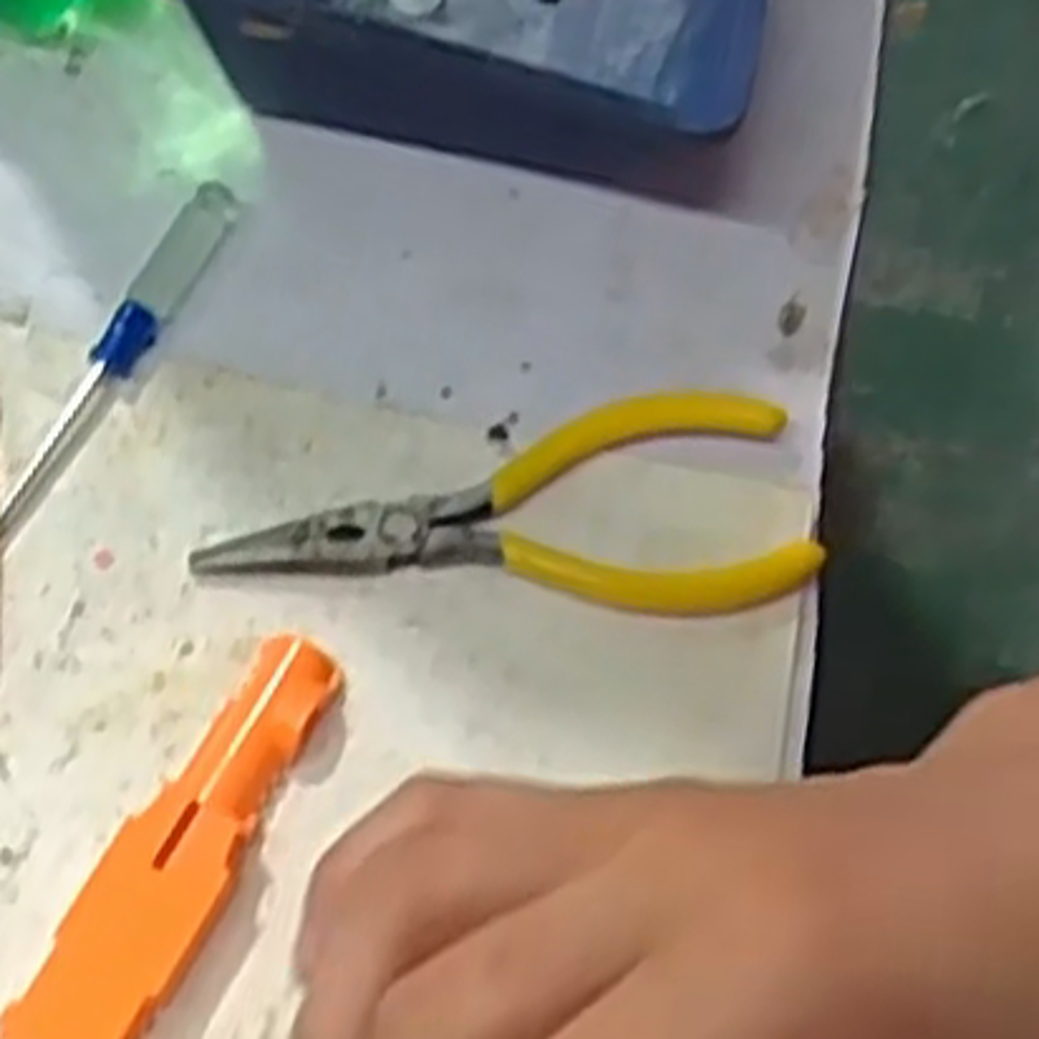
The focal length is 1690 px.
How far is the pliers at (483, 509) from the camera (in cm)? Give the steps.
Edge pixels: (189, 557), (825, 557)
Actual span across the line of sight: about 13.6 cm
Span in pixels = 825 - 189 = 636 px
Depth = focal length * actual span / span in pixels = 1690 * 13.6 / 636 = 36.1 cm
